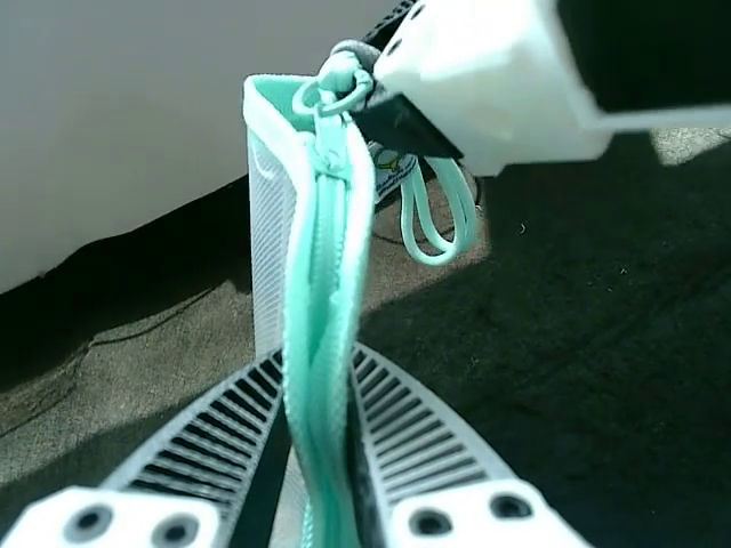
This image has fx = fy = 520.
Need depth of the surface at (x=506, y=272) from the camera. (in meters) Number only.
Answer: 0.29
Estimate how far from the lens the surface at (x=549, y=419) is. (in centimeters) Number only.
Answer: 25
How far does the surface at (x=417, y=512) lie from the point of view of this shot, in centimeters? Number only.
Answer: 7
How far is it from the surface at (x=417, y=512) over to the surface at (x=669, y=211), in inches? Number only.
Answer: 10
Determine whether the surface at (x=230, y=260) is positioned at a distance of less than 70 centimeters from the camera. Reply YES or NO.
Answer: YES
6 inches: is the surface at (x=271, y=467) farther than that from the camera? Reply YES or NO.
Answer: NO
